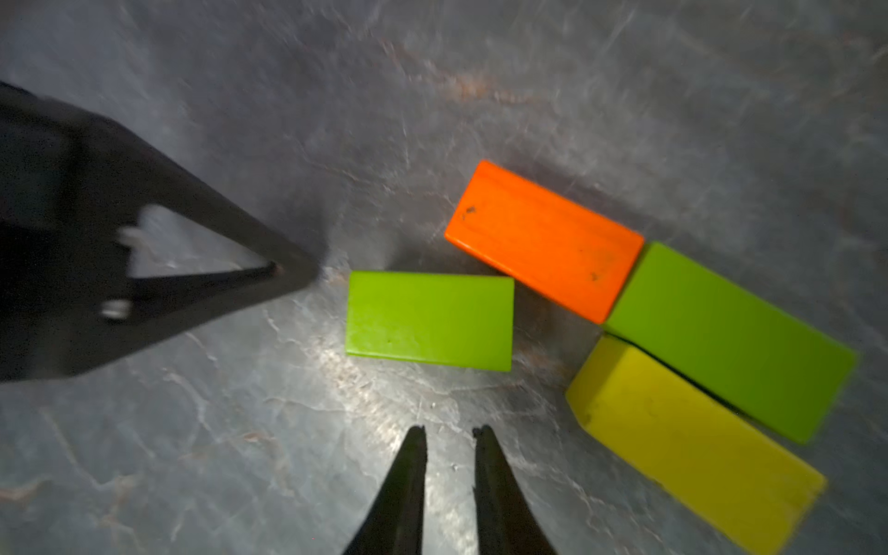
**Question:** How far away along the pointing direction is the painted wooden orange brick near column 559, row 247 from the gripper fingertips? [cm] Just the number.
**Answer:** 2.9

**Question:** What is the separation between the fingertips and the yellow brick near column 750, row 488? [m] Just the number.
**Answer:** 0.085

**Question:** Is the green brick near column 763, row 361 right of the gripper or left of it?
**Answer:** right

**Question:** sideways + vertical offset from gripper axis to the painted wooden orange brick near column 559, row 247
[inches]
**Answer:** right by 1.4 / up by 2.0

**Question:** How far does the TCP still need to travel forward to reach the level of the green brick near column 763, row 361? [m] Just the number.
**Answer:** 0.006

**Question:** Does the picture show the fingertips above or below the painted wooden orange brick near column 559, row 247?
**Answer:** below

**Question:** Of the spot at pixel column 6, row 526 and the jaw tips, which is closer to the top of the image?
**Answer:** the jaw tips

